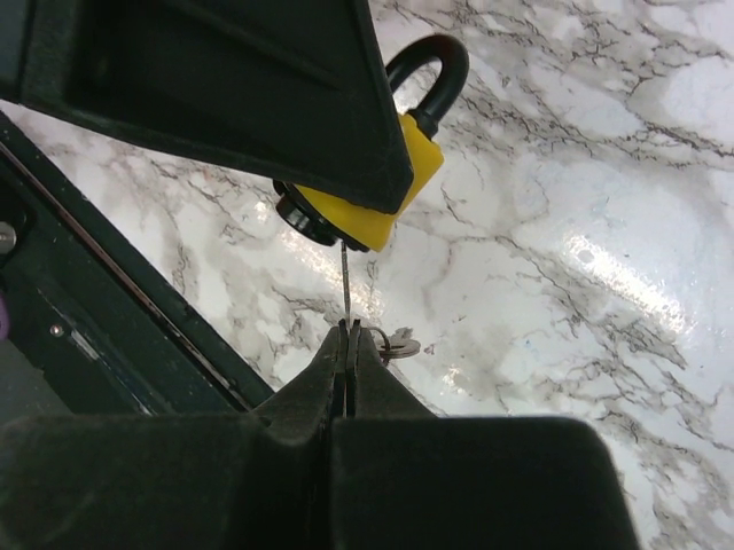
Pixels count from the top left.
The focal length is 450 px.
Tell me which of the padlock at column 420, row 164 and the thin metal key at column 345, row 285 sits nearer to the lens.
the padlock
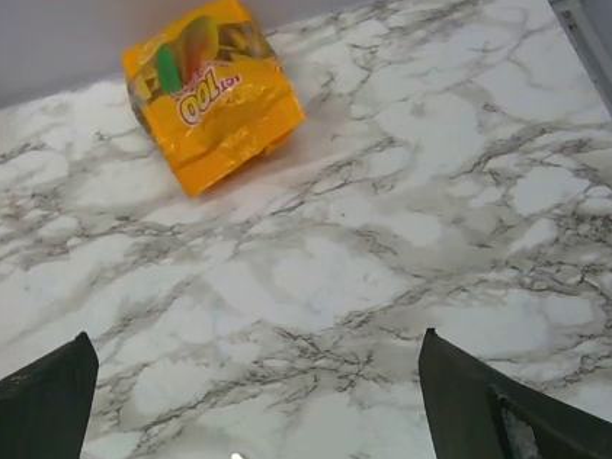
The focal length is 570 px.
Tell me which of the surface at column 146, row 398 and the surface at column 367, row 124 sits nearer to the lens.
the surface at column 146, row 398
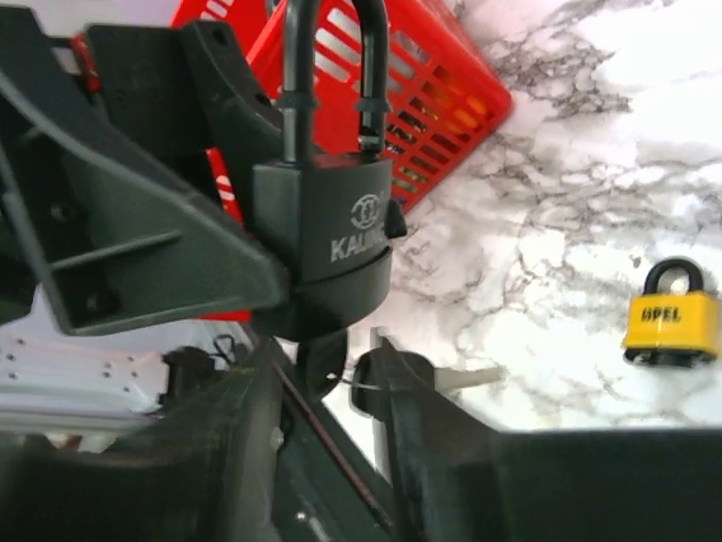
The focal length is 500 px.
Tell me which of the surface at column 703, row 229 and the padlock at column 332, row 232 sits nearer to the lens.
the padlock at column 332, row 232
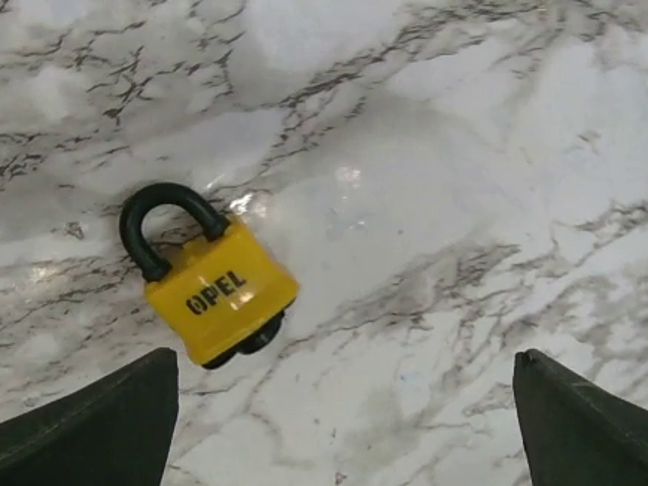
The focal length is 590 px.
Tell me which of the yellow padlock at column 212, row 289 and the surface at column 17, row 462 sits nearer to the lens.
the surface at column 17, row 462
